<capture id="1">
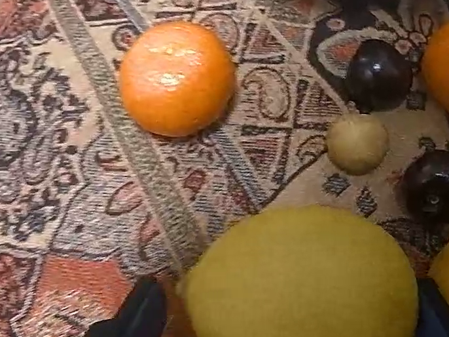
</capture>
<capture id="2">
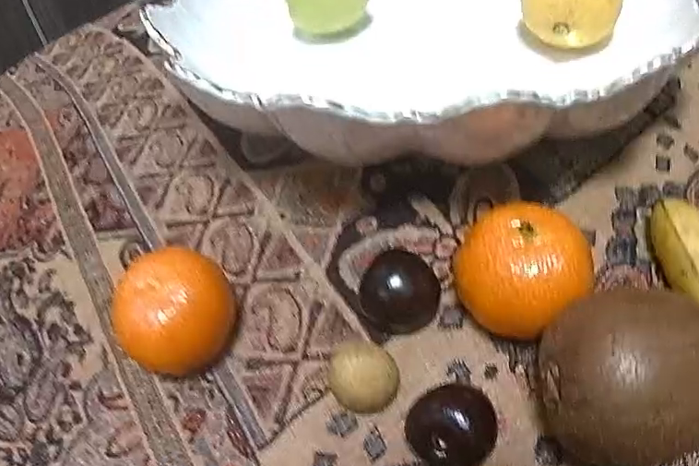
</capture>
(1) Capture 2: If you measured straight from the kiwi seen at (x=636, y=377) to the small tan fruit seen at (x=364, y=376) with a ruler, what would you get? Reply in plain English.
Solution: A straight line from the kiwi seen at (x=636, y=377) to the small tan fruit seen at (x=364, y=376) would be 8.2 cm long.
